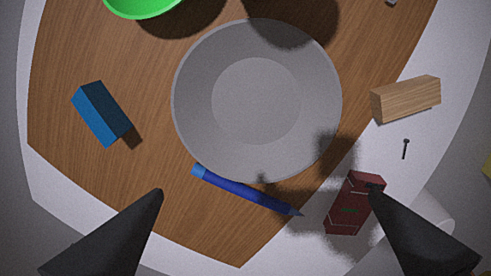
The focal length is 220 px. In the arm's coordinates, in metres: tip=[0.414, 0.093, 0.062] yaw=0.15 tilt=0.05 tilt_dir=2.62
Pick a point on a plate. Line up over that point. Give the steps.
Plate: at (256, 100)
Going straight down, the gripper lands at: (263, 105)
Error right in the image ~ -0.005 m
Error up in the image ~ 0.005 m
Image right, in the arm's axes = (cos(yaw), sin(yaw)) = (cos(0.15), sin(0.15)) = (0.989, 0.149)
Image up, in the arm's axes = (-sin(yaw), cos(yaw)) = (-0.149, 0.989)
Move = error right * image right + error up * image up = -0.005 * (0.989, 0.149) + 0.005 * (-0.149, 0.989) = (-0.006, 0.004) m
New position = tip + move = (0.414, 0.093) + (-0.006, 0.004) = (0.408, 0.097) m
Length of the move = sqrt((-0.006)**2 + 0.004**2) = 0.007 m
Lined up already (within 0.02 m)? 0.007 < 0.02, so yes
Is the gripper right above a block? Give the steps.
Block: at (404, 98)
Going straight down, the gripper lands at: (263, 105)
Error right in the image ~ 0.133 m
Error up in the image ~ 0.020 m
Image right, in the arm's axes = (cos(yaw), sin(yaw)) = (cos(0.15), sin(0.15)) = (0.989, 0.149)
Image up, in the arm's axes = (-sin(yaw), cos(yaw)) = (-0.149, 0.989)
Move = error right * image right + error up * image up = 0.133 * (0.989, 0.149) + 0.020 * (-0.149, 0.989) = (0.129, 0.040) m
New position = tip + move = (0.414, 0.093) + (0.129, 0.040) = (0.543, 0.133) m
Length of the move = sqrt(0.129**2 + 0.040**2) = 0.135 m
Lined up (within 0.02 m)? 0.135 >= 0.02, so no
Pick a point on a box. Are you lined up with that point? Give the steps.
Box: at (352, 203)
Going straight down, the gripper lands at: (263, 105)
Error right in the image ~ 0.105 m
Error up in the image ~ -0.101 m
Image right, in the arm's axes = (cos(yaw), sin(yaw)) = (cos(0.15), sin(0.15)) = (0.989, 0.149)
Image up, in the arm's axes = (-sin(yaw), cos(yaw)) = (-0.149, 0.989)
Move = error right * image right + error up * image up = 0.105 * (0.989, 0.149) + (-0.101) * (-0.149, 0.989) = (0.119, -0.084) m
New position = tip + move = (0.414, 0.093) + (0.119, -0.084) = (0.533, 0.009) m
Length of the move = sqrt(0.119**2 + (-0.084)**2) = 0.146 m
Lined up (within 0.02 m)? 0.146 >= 0.02, so no
